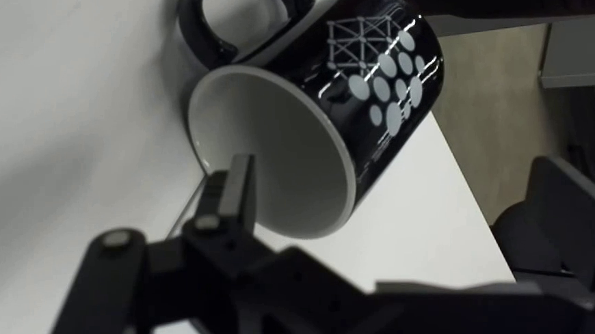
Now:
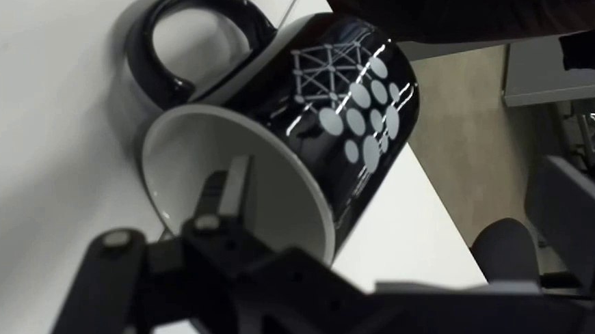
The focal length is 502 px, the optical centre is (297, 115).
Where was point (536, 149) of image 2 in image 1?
[570, 134]
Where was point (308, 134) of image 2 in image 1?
[337, 98]
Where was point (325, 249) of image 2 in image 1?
[345, 201]
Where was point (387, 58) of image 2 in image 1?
[416, 32]
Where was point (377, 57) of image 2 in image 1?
[407, 31]
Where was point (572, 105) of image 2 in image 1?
out of view
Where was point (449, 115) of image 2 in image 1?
[482, 92]
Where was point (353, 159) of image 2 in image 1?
[376, 122]
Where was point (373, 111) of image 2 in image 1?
[398, 81]
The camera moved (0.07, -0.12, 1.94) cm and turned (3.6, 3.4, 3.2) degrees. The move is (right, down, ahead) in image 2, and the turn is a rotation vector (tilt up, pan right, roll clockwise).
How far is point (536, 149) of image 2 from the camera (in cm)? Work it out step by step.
Same point in image 1: (570, 134)
Lens distortion: small
With the camera's turn undone = (570, 134) rotated by (-3.6, -3.4, -3.2) degrees = (535, 151)
Parallax in y = 151 - 149 = 2 px, too small to triangulate
Depth ≈ 454.4 cm
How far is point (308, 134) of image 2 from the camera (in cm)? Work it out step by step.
Same point in image 1: (337, 98)
Lens distortion: small
With the camera's turn undone = (337, 98) rotated by (-3.6, -3.4, -3.2) degrees = (307, 128)
Parallax in y = 128 - 134 = -6 px, too small to triangulate
Depth ≈ 15.8 cm
